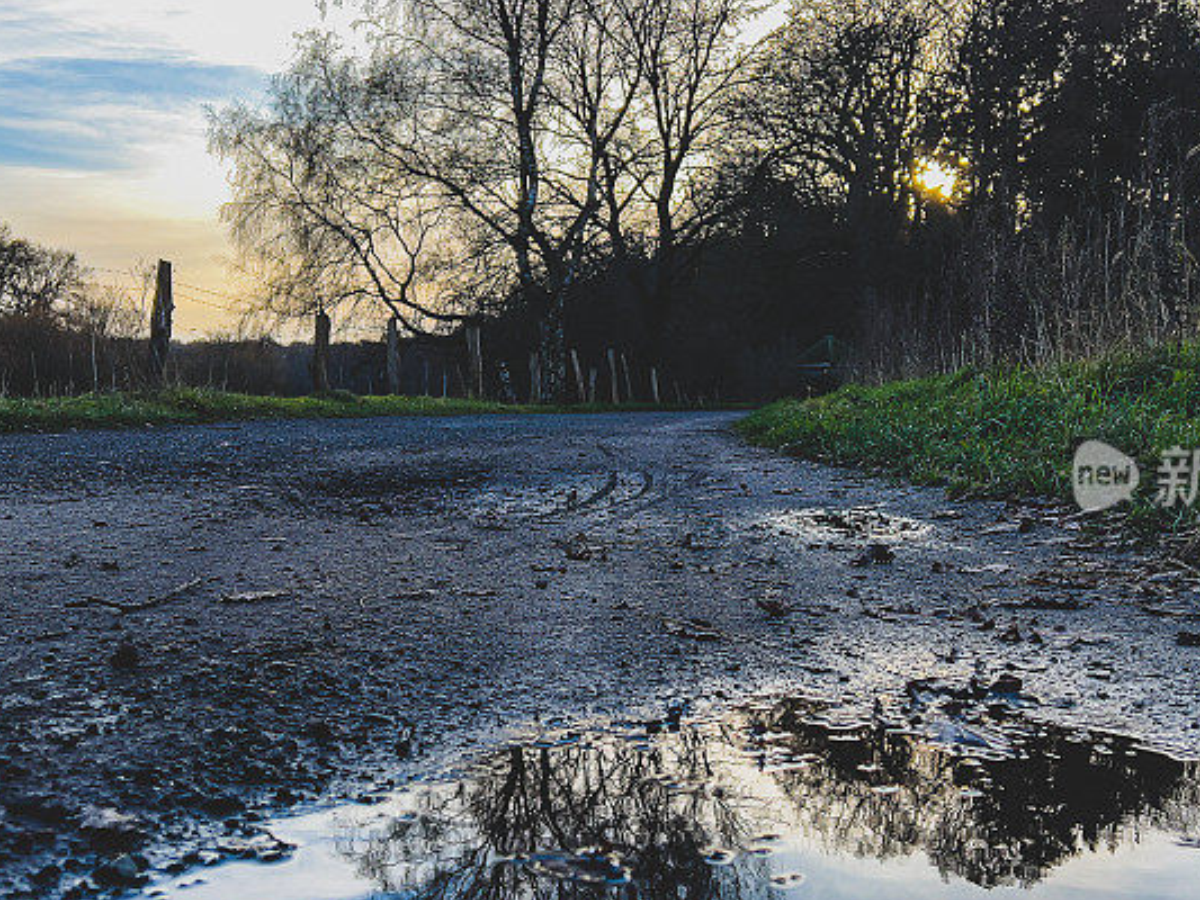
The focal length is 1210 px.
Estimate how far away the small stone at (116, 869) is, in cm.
200.6
